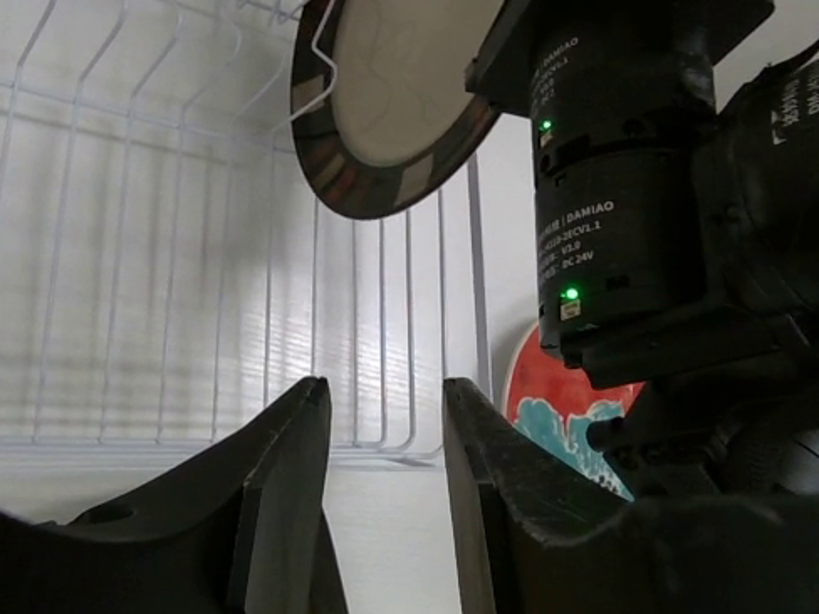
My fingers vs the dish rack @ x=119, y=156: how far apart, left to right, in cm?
16.9 to the left
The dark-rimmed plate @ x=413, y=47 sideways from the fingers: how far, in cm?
0.9 to the right
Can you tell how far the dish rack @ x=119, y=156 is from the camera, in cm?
39.6
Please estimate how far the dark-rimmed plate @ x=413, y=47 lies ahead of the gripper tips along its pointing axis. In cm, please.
25.1
